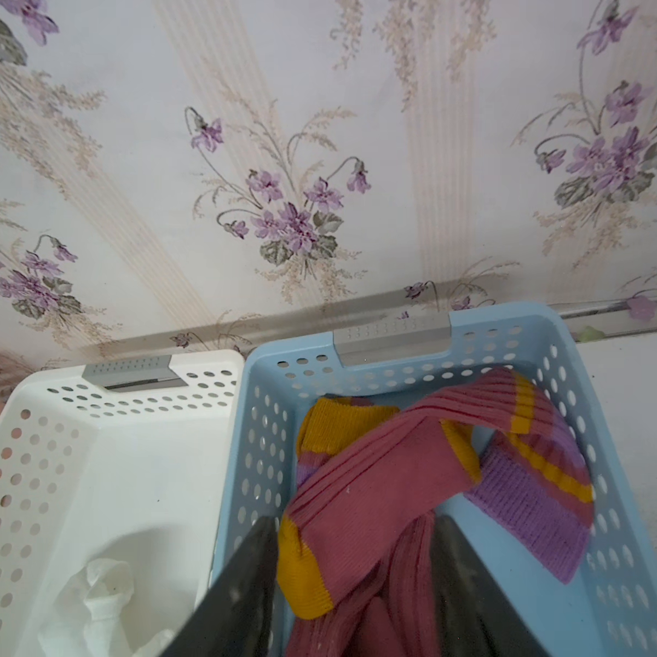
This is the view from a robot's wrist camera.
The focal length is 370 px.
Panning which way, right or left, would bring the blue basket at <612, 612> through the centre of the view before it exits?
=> right
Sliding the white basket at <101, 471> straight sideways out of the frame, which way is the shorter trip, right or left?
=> left
